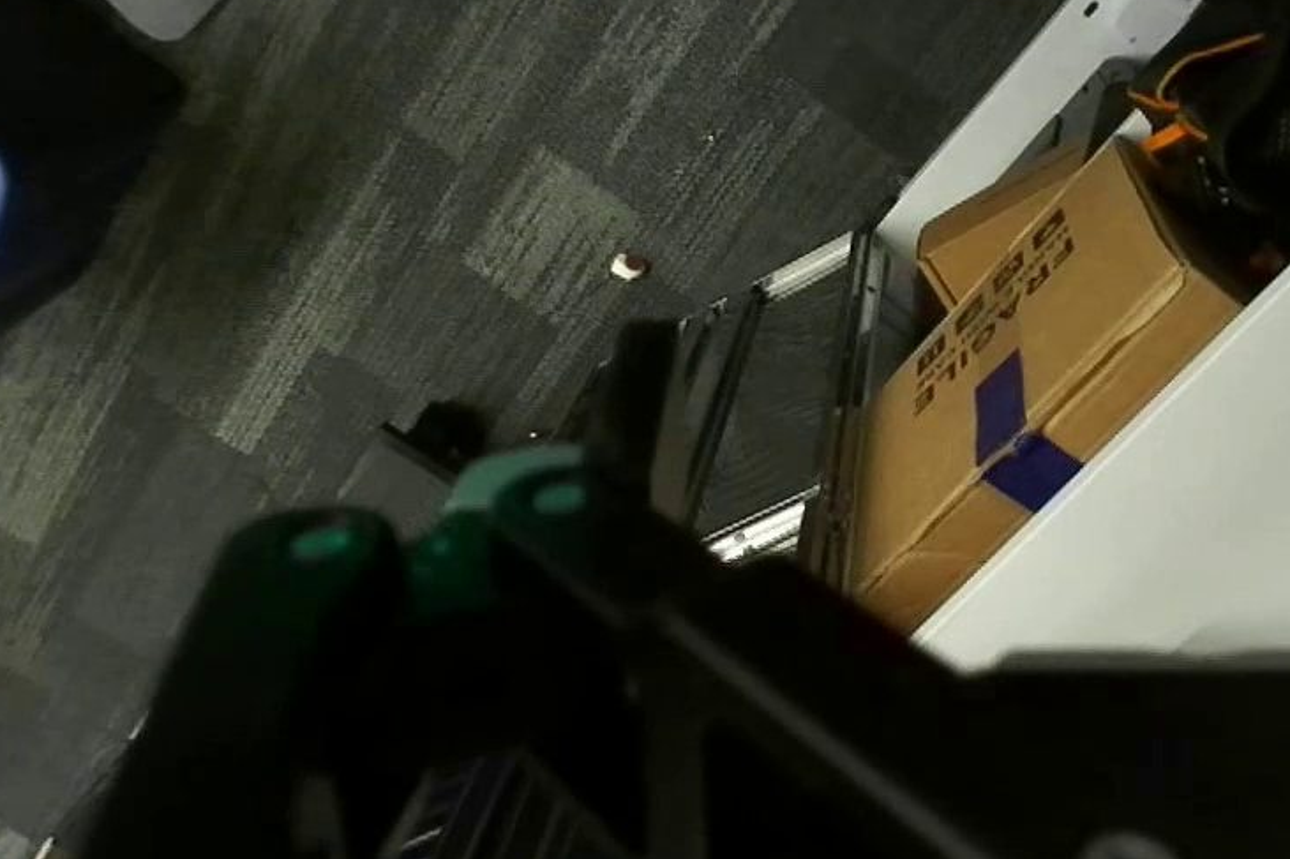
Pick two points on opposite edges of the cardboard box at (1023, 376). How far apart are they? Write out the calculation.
Real span ≈ 33.0 cm
Opposite edges: (856, 544), (1173, 227)
Span in pixels = √((1173 − 856)² + (544 − 227)²) = 448 px
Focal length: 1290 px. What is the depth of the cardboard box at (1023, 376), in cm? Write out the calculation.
Depth = focal length × real span / span in pixels = 1290 × 33.0 / 448 = 95.0 cm
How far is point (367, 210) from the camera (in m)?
1.921
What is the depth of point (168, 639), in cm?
226.5
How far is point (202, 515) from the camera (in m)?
2.162
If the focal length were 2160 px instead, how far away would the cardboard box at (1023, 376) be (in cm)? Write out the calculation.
Depth = focal length × real span / span in pixels = 2160 × 33.0 / 448 = 159.1 cm
